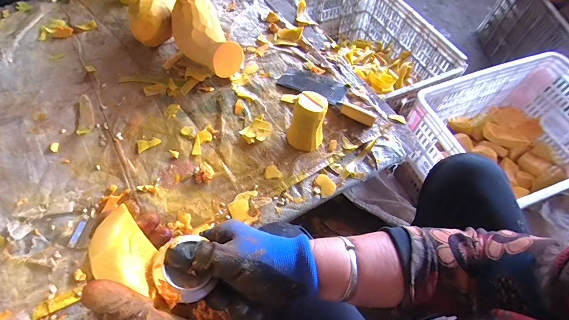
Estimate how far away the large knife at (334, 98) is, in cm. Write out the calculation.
Edges: (284, 72), (377, 116)
Actual size across the line of sight ≈ 25.7 cm
Size in pixels = √((377 - 284)² + (116 - 72)²) = 103 px
Focal length ≈ 290 px
Depth = focal length · actual size / size in pixels = 290 · 25.7 / 103 = 72.4 cm
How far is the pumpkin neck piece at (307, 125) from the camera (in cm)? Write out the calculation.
Edges: (316, 92), (301, 150)
Actual size across the line of sight ≈ 12.7 cm
Size in pixels = √((316 - 301)² + (150 - 92)²) = 60 px
Depth = focal length · actual size / size in pixels = 290 · 12.7 / 60 = 61.4 cm
